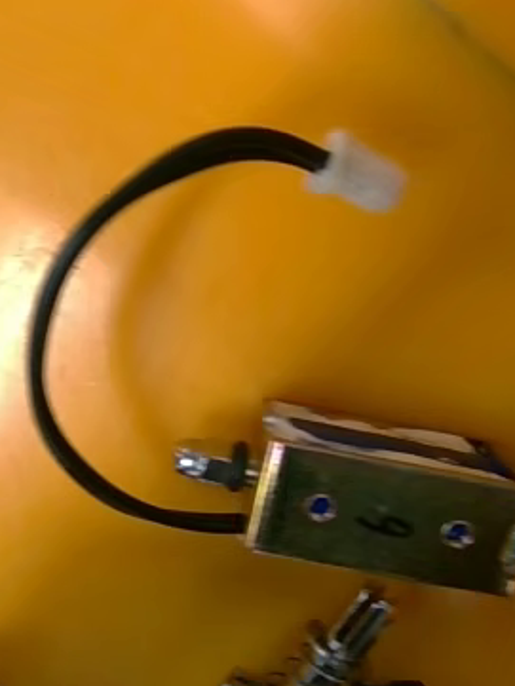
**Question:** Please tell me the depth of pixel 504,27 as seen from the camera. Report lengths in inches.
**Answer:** 3.4 inches

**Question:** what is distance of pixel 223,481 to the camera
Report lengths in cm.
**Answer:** 8.6 centimeters

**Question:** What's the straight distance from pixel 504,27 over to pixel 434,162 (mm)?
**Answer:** 16 millimeters

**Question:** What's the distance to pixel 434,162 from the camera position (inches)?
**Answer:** 3.5 inches

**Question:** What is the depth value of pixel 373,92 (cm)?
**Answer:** 8.9 centimeters

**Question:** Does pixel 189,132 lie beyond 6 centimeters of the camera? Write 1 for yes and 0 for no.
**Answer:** 1

